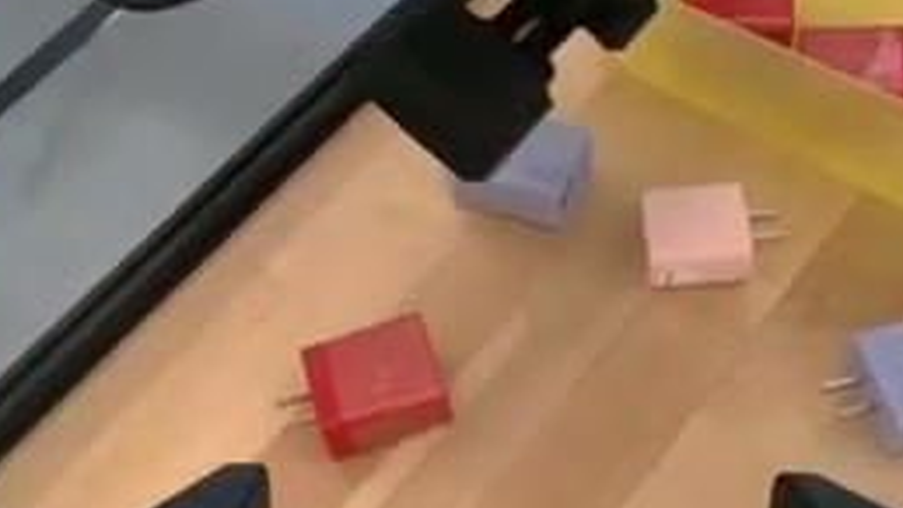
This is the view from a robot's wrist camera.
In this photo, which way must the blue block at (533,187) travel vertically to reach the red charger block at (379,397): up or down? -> Down.
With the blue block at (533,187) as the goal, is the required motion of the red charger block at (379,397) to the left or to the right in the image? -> Right.
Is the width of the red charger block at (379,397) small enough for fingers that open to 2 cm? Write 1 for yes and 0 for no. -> 0
